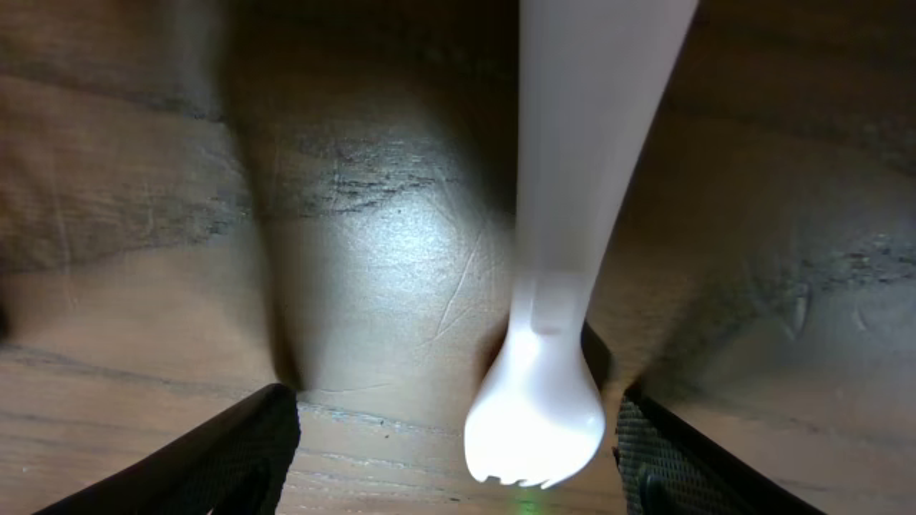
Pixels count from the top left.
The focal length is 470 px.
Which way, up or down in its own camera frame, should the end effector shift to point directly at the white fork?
Up.

